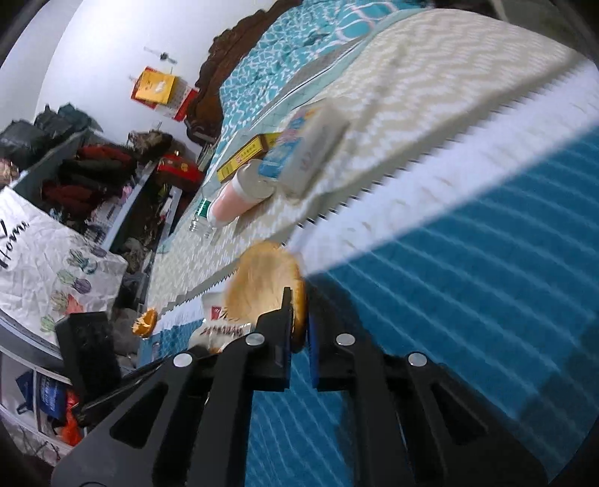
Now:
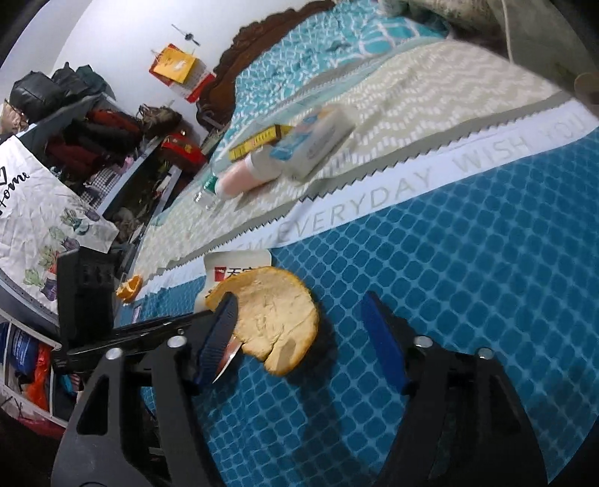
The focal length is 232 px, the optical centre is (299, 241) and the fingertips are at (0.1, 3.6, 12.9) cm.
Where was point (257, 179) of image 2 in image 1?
[248, 202]
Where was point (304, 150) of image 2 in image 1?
[295, 160]
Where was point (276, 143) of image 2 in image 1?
[263, 156]
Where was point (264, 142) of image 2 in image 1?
[250, 157]
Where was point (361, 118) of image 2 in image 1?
[355, 112]
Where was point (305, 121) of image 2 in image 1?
[291, 125]
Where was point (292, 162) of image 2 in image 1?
[283, 178]
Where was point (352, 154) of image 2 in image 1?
[353, 157]
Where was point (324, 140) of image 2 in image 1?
[317, 145]
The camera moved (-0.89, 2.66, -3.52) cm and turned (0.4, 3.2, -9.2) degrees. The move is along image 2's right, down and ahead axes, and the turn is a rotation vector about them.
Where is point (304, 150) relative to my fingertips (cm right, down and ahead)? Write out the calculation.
Same point in image 1: (295, 160)
Lens distortion: too large to triangulate
Estimated depth ≈ 23.5 cm
Right of the camera ≈ 0.6 cm
Down from the camera ≈ -9.8 cm
Offset = (right, down, depth) - fingertips = (0.6, -9.8, 23.5) - (0.1, 3.6, 12.9) = (0.5, -13.4, 10.6) cm
Between the fingers? no
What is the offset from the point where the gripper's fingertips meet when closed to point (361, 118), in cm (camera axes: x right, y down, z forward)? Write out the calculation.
Same point in image 1: (355, 112)
Lens distortion: too large to triangulate
Estimated depth ≈ 24.9 cm
Right of the camera ≈ 7.7 cm
Down from the camera ≈ -15.0 cm
Offset = (right, down, depth) - fingertips = (7.7, -15.0, 24.9) - (0.1, 3.6, 12.9) = (7.6, -18.6, 12.0) cm
Between the fingers? no
